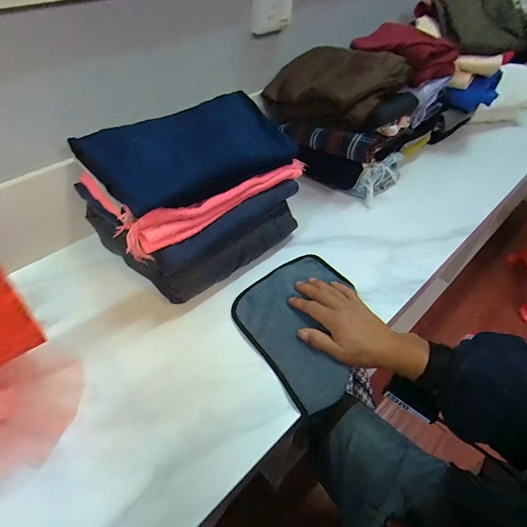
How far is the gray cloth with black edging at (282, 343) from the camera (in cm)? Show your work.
Endpoints: (253, 283), (341, 398)
Actual span ≈ 22.0 cm
Span in the image = sqrt((341 - 253)^2 + (398 - 283)^2) = 145 px
Focal length ≈ 330 px
Depth = focal length * actual span / span in the image = 330 * 22.0 / 145 = 50.1 cm
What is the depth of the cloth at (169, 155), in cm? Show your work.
Endpoints: (98, 180), (279, 129)
Actual span ≈ 29.8 cm
Span in the image = sqrt((279 - 98)^2 + (180 - 129)^2) = 188 px
Depth = focal length * actual span / span in the image = 330 * 29.8 / 188 = 52.3 cm
